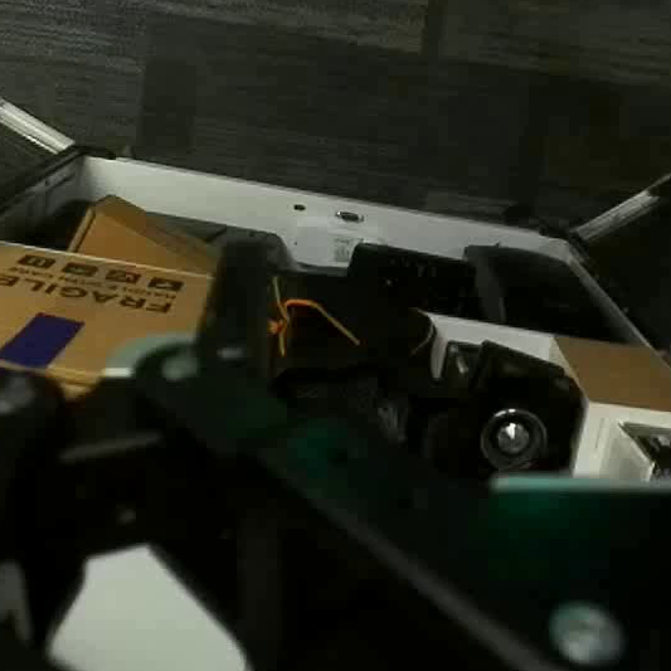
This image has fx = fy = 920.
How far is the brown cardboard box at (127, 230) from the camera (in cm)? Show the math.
Real size ≈ 13.5 cm
Edges: (80, 222), (209, 245)
Size in the image = sqrt((209 - 80)^2 + (245 - 222)^2) = 131 px
Distance = focal length * real size / size in the image = 920 * 13.5 / 131 = 94.8 cm
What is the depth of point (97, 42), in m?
1.203
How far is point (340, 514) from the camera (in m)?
0.082
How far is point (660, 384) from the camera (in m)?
0.738
